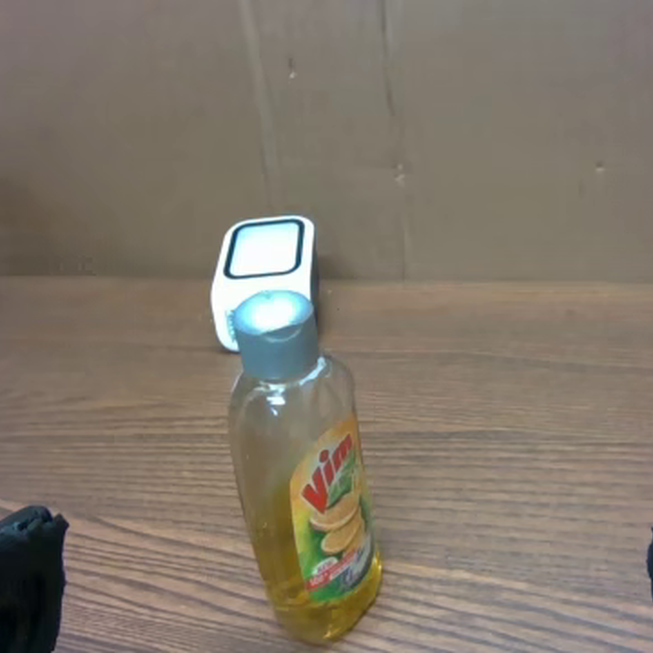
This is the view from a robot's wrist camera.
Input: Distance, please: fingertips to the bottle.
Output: Approximately 14.4 cm.
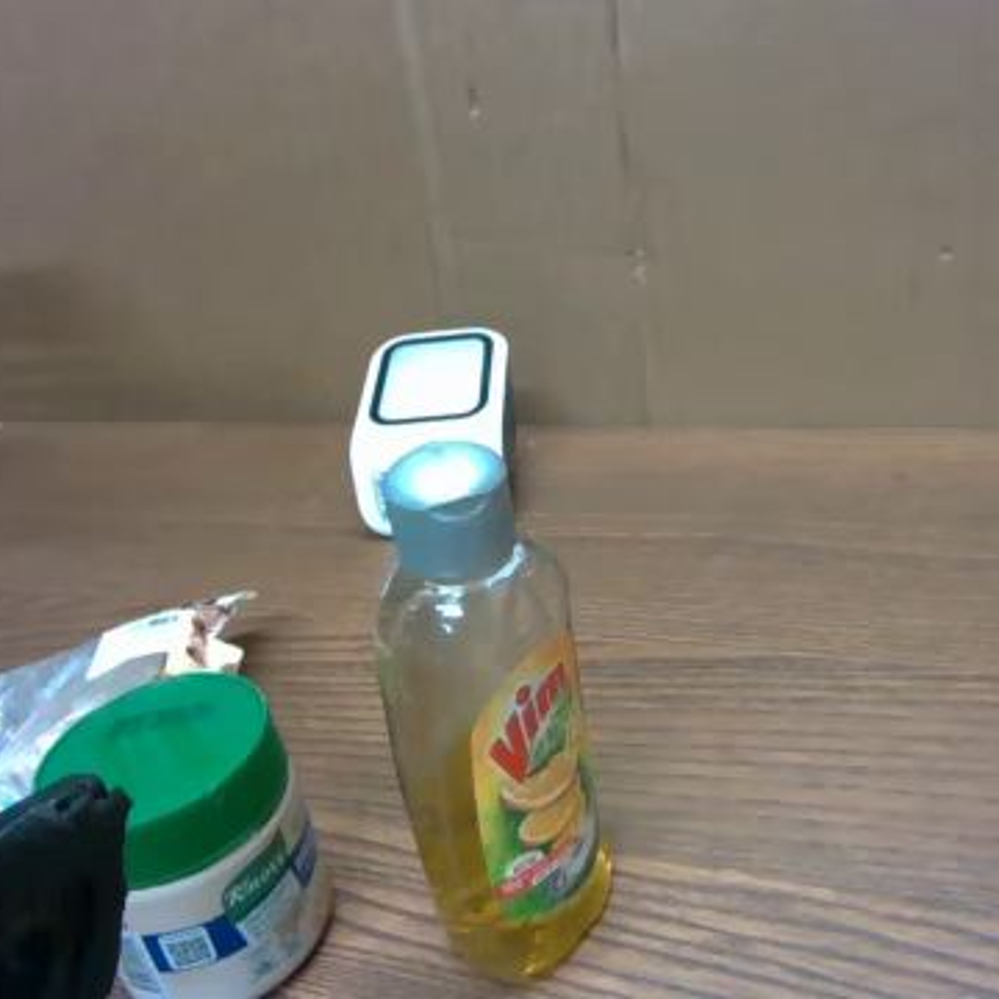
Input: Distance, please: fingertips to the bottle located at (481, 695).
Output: Approximately 13.6 cm.
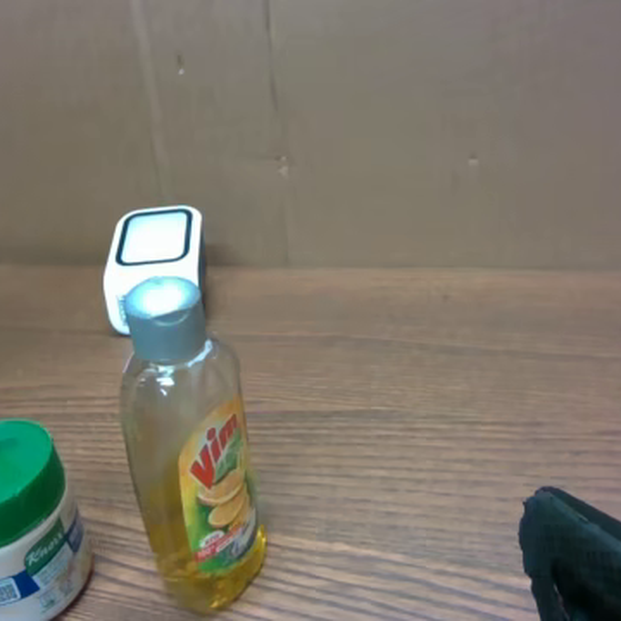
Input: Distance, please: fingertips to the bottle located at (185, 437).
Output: Approximately 13.7 cm.
